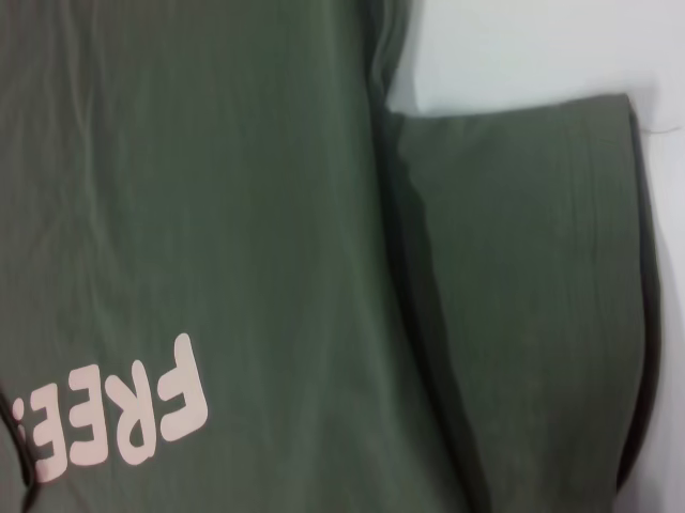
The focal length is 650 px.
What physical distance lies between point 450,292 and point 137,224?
0.621ft

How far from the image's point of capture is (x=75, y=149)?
0.389 m

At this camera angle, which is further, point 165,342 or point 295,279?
point 165,342

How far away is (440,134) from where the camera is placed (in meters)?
0.240

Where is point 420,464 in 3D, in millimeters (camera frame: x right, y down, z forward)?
(25, 73, 232)

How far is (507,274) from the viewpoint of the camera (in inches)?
8.67

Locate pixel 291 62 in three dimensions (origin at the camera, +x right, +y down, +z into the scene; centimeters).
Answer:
(-2.6, -8.8, 29.0)

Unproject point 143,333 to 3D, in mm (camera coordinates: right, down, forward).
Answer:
(-105, 39, 334)

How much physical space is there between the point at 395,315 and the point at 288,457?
0.261 ft

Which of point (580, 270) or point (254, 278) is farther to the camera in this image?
point (254, 278)

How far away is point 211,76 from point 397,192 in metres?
0.130

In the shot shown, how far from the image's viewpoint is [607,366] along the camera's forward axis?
19.9 centimetres

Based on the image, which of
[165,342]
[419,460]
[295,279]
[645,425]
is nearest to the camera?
[645,425]

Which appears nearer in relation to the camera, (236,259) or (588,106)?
(588,106)

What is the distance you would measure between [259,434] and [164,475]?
6.7 centimetres

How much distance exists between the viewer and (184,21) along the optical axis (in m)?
0.338

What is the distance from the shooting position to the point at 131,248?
1.139 feet

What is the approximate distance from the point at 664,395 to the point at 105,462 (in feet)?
0.905

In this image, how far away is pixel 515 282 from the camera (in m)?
0.218

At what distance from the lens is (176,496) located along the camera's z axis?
1.011ft

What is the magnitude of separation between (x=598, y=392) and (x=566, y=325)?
0.073ft

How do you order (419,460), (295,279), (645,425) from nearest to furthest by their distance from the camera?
(645,425) → (419,460) → (295,279)

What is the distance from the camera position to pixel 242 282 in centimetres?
29.5
